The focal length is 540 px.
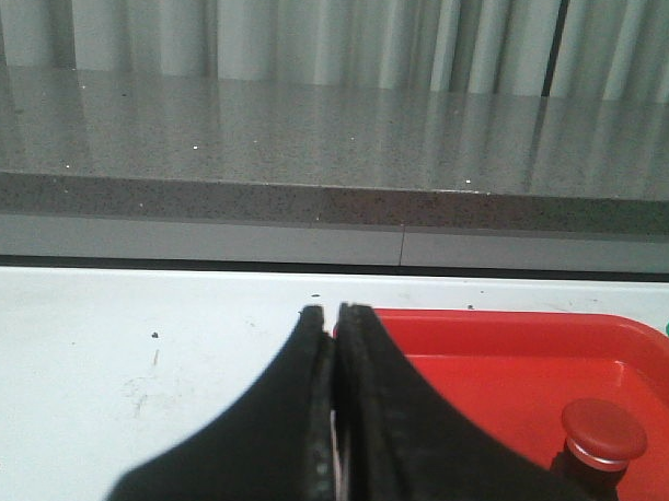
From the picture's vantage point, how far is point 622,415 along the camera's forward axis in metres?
0.271

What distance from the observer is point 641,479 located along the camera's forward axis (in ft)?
1.087

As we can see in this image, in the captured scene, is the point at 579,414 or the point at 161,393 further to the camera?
the point at 161,393

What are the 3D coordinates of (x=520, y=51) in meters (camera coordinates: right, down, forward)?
(0.385, -0.411, 1.094)

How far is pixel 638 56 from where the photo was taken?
1.124 m

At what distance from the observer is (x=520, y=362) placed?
0.434 m

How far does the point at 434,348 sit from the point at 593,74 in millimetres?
960

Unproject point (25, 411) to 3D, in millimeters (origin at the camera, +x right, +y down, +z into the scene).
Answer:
(-203, 106, 364)

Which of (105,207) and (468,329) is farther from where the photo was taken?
(105,207)

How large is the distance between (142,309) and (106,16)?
0.768m

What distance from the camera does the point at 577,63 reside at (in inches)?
43.78

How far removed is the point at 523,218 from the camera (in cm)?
53.7

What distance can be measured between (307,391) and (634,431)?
240mm

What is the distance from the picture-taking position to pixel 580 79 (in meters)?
1.137

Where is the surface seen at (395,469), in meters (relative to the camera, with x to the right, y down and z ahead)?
(0.007, 0.026, 0.066)

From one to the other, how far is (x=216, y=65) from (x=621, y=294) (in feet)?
2.834

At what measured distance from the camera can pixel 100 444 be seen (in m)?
0.342

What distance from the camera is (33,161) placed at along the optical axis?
1.742 ft

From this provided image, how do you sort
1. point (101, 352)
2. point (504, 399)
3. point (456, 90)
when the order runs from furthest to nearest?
point (456, 90), point (101, 352), point (504, 399)

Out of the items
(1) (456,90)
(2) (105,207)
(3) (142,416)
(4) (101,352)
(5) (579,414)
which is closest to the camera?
(5) (579,414)

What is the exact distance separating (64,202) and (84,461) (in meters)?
0.272

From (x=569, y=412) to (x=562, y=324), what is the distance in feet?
0.588

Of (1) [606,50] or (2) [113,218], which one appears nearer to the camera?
(2) [113,218]
